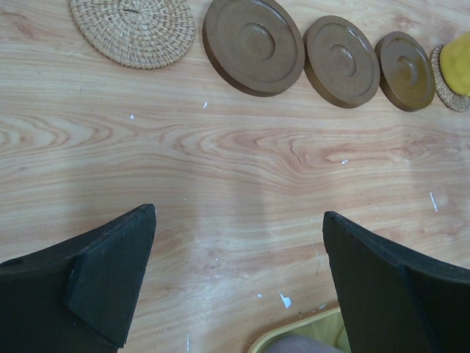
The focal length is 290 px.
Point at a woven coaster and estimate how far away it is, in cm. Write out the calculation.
Location: (147, 34)
Edge pixels: (83, 34), (194, 34)
Size in pixels = 194 - 83 = 111 px
True size ~ 9.0 cm
Distance = focal length * true size / size in pixels = 290 * 9.0 / 111 = 23.5 cm
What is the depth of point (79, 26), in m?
0.217
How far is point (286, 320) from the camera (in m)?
0.256
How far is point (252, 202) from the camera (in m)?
0.261
